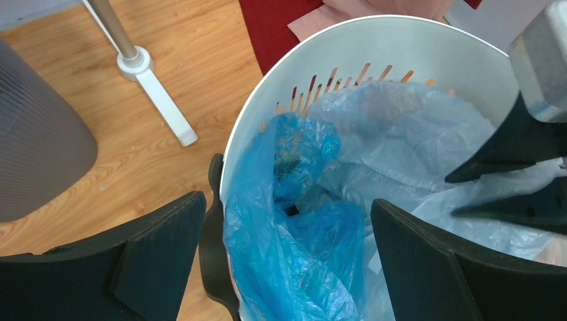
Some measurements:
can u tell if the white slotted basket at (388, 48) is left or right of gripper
right
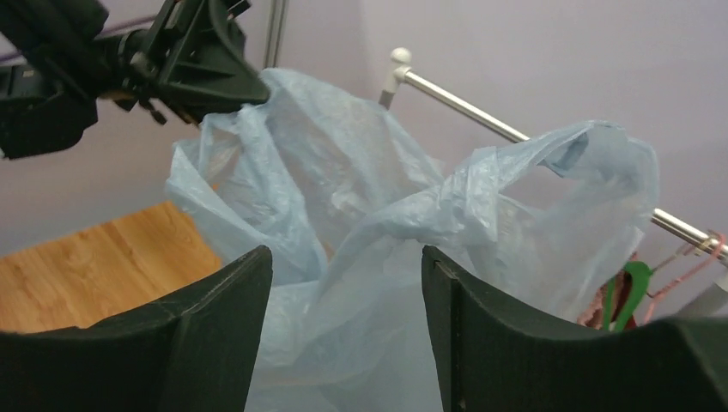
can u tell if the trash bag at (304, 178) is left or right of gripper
left
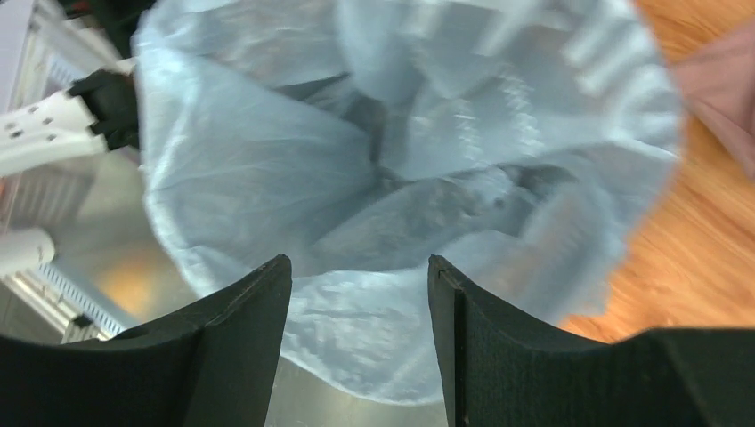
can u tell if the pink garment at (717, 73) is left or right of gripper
right
